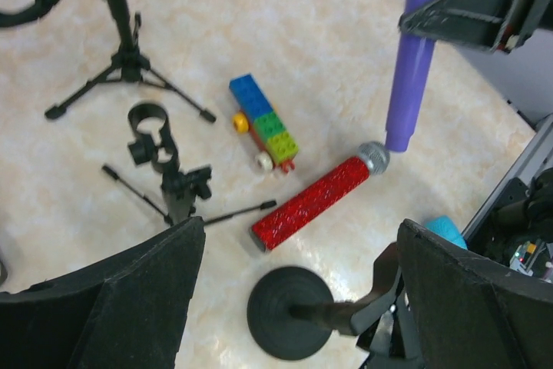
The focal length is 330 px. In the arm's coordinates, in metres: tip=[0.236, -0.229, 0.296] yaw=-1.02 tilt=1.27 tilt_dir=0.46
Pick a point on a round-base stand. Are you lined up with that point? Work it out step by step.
Round-base stand: pixel (285, 314)
Going straight down, the gripper lands at: (235, 286)
Offset right in the picture ≈ 0.061 m
Offset up in the picture ≈ -0.031 m
Picture right, in the arm's axes = (cos(yaw), sin(yaw)) = (cos(-1.02), sin(-1.02)) = (0.523, -0.852)
Picture up, in the arm's axes = (-sin(yaw), cos(yaw)) = (0.852, 0.523)
Move = offset right * picture right + offset up * picture up = 0.061 * (0.523, -0.852) + (-0.031) * (0.852, 0.523) = (0.005, -0.068) m
Target = tip + move = (0.236, -0.229) + (0.005, -0.068) = (0.241, -0.297) m
Length of the move = sqrt(0.005^2 + (-0.068)^2) = 0.068 m
Lined up (within 0.02 m)? 0.068 >= 0.02, so no
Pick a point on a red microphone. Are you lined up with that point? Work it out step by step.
Red microphone: pixel (318, 201)
Going straight down, the gripper lands at: (235, 286)
Offset right in the picture ≈ 0.097 m
Offset up in the picture ≈ 0.106 m
Picture right, in the arm's axes = (cos(yaw), sin(yaw)) = (cos(-1.02), sin(-1.02)) = (0.523, -0.852)
Picture up, in the arm's axes = (-sin(yaw), cos(yaw)) = (0.852, 0.523)
Move = offset right * picture right + offset up * picture up = 0.097 * (0.523, -0.852) + 0.106 * (0.852, 0.523) = (0.141, -0.027) m
Target = tip + move = (0.236, -0.229) + (0.141, -0.027) = (0.377, -0.256) m
Length of the move = sqrt(0.141^2 + (-0.027)^2) = 0.144 m
Lined up (within 0.02 m)? 0.144 >= 0.02, so no
